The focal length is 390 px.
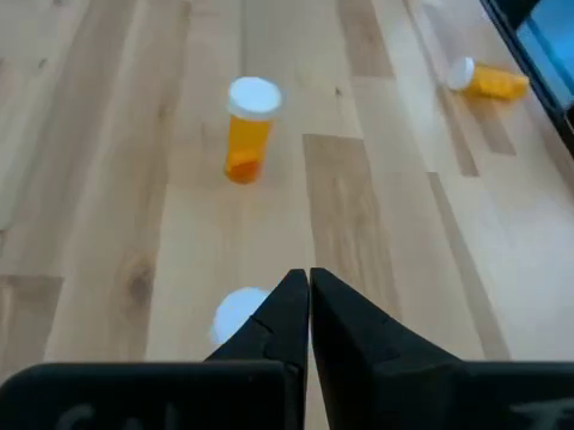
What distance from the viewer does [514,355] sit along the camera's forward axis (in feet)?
0.716

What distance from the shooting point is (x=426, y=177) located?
0.920 feet

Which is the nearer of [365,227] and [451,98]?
[365,227]

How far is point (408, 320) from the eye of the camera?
216mm

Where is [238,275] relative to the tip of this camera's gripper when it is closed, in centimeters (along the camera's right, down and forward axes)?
(-3.2, 1.2, 9.9)

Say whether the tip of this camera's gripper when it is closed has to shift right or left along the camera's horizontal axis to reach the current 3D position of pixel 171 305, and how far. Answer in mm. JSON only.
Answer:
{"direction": "left", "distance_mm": 64}

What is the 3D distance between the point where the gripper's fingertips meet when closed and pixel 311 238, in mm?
122

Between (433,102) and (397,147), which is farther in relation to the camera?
(433,102)

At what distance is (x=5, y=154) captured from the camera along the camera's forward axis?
0.216m

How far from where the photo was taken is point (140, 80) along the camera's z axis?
0.272m

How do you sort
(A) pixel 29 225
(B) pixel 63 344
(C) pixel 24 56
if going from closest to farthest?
(B) pixel 63 344
(A) pixel 29 225
(C) pixel 24 56

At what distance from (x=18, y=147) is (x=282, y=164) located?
160 millimetres

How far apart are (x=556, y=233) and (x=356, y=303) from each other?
264 mm

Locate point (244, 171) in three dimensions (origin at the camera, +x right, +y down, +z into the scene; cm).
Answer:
(-2.6, -2.7, 23.6)

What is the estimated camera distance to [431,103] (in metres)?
0.331

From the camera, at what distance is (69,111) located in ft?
0.799

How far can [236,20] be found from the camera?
0.338 meters

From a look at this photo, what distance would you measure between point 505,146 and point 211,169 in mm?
239

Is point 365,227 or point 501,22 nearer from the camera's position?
point 365,227

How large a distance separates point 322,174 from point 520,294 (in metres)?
0.144

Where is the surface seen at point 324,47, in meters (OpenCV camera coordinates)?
(0.033, -0.148, 0.343)

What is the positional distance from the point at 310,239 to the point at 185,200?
77 millimetres

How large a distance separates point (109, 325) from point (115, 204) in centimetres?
6.9

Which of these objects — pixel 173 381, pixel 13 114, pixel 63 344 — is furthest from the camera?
pixel 13 114

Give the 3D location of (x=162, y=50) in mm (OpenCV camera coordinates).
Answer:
(-97, -127, 295)

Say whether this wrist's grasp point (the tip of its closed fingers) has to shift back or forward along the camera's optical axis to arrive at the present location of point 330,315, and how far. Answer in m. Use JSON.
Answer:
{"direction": "back", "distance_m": 0.030}

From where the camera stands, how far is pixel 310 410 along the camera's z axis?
0.588 feet
